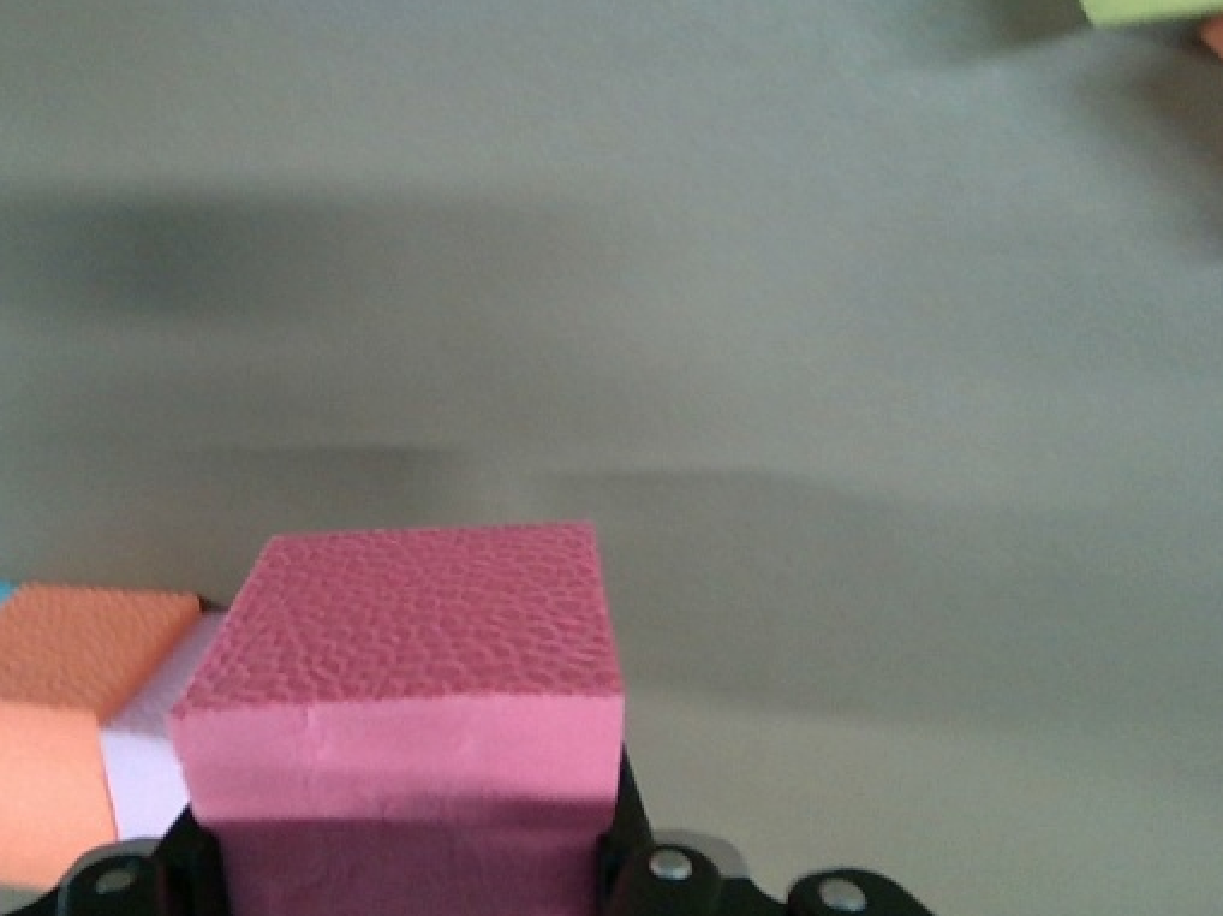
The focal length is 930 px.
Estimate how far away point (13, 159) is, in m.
0.240
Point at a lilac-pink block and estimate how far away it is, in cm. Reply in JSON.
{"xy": [397, 722], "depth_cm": 11.4}
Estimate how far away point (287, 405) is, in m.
0.250
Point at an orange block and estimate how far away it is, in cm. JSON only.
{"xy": [8, 710], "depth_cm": 23.3}
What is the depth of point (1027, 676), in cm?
24.6
